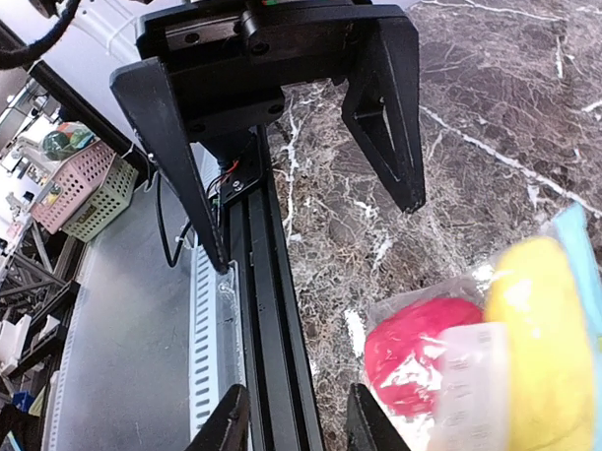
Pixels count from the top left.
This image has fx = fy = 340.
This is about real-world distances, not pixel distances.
Q: Measure the spot at pixel <386, 179> to the spot at pixel <335, 227>, straight line. No need to be exact.
A: Somewhere around 15 centimetres.
Q: So how far away from us is the spot at pixel <311, 98> in this picture? No need to be exact.
A: Approximately 47 centimetres.
Q: the spot at pixel <335, 227> vs the spot at pixel <239, 22>, which is further away
A: The spot at pixel <335, 227>, by depth.
Q: Distance from the spot at pixel <311, 98> to the spot at pixel <239, 22>? No need to be exact.
A: About 37 centimetres, straight-line.
